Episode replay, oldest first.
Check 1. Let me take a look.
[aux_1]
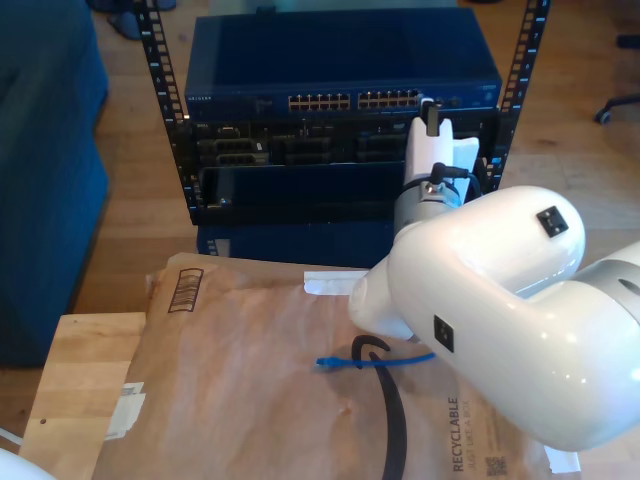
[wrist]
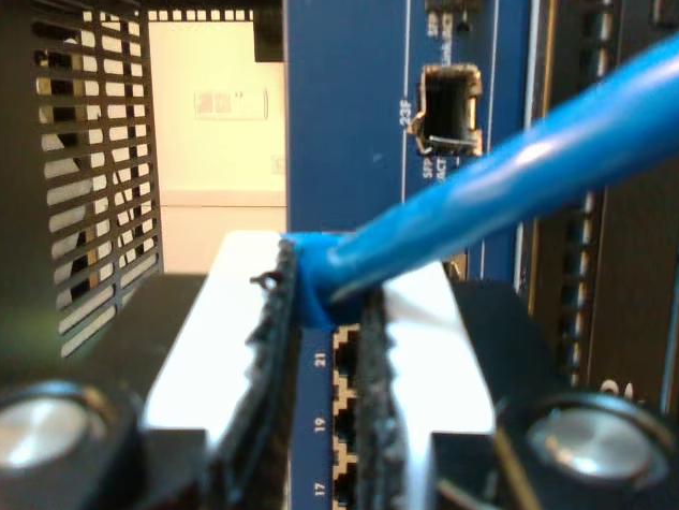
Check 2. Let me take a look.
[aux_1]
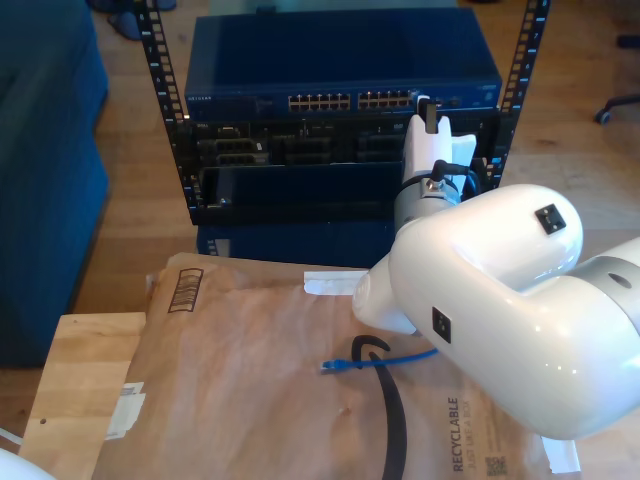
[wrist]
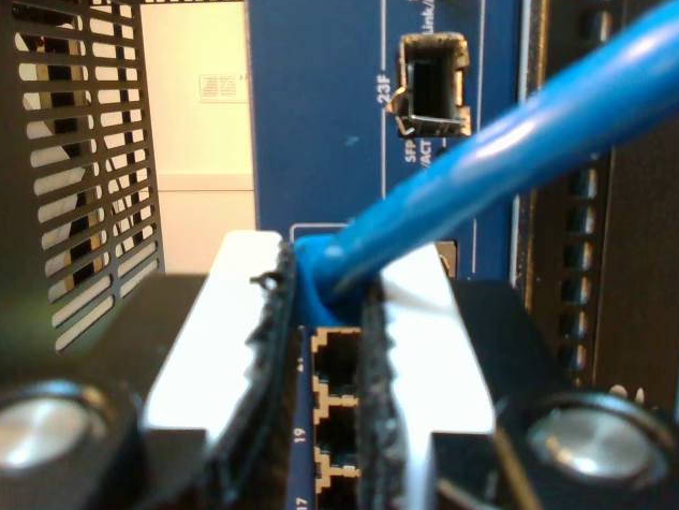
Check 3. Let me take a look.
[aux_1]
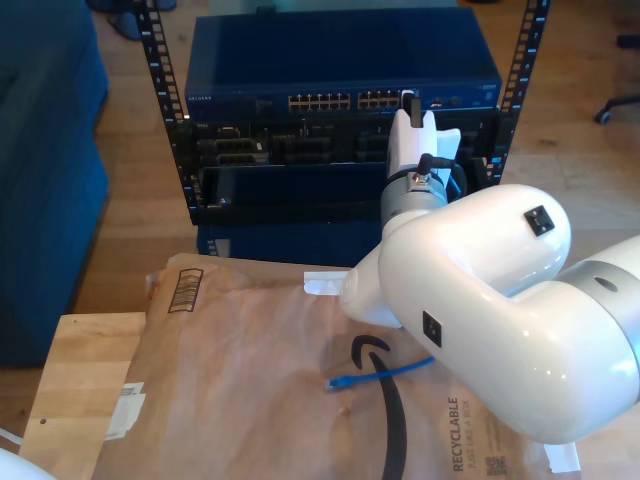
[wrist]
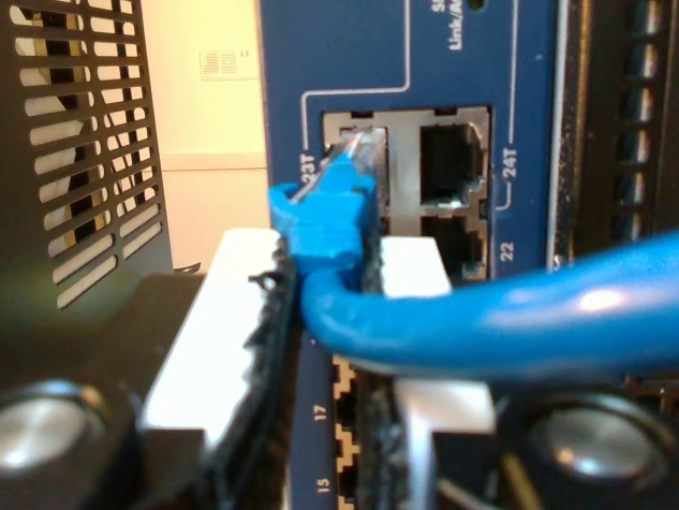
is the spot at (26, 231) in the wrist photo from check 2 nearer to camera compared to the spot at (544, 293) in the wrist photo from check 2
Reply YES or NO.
NO

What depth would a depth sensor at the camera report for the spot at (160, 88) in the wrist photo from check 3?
That's 258.4 cm.

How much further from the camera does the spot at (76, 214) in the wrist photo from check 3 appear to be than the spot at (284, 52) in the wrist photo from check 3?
Looks like 27.8 cm.

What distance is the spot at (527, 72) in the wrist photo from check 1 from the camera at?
Roughly 12.0 cm.

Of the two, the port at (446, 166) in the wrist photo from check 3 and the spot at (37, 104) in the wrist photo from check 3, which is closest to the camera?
Going with the port at (446, 166) in the wrist photo from check 3.

